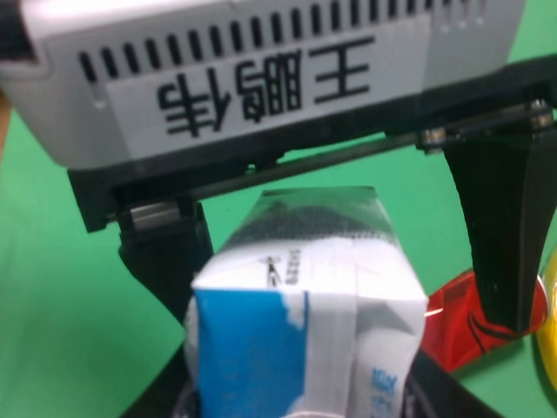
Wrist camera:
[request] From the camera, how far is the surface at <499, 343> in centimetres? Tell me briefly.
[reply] Depth: 38.2 cm.
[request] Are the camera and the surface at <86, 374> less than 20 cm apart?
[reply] no
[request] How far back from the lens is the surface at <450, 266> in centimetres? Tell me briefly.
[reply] 41.8 cm.
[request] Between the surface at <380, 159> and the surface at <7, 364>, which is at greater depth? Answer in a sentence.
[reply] The more distant is the surface at <380, 159>.
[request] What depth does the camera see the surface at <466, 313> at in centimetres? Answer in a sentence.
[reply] I'd say 37.7 cm.
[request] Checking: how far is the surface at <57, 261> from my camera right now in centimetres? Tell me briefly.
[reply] Approximately 39.9 cm.
